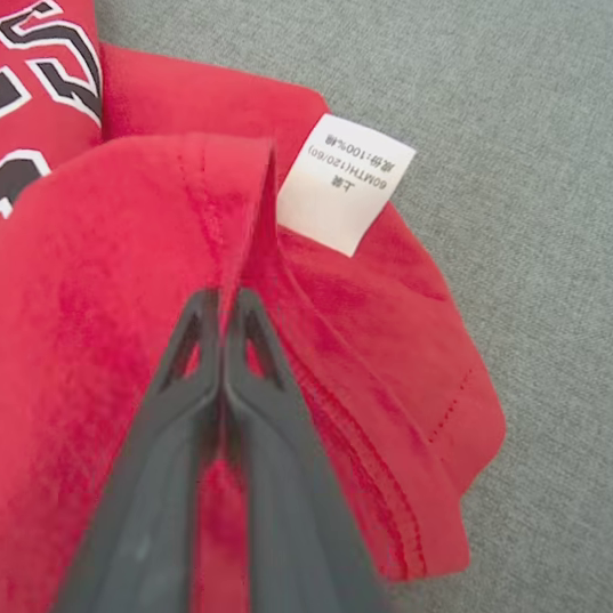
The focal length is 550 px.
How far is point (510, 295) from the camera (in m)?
0.161
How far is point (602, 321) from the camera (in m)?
0.156
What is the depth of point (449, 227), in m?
0.171
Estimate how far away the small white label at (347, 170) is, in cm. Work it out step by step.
Actual size ≈ 3.1 cm
Endpoints: (310, 238), (371, 129)
Size in the image = √((371 − 310)² + (238 − 129)²) = 125 px
Depth = focal length × actual size ÷ size in the image = 550 × 3.1 ÷ 125 = 13.6 cm
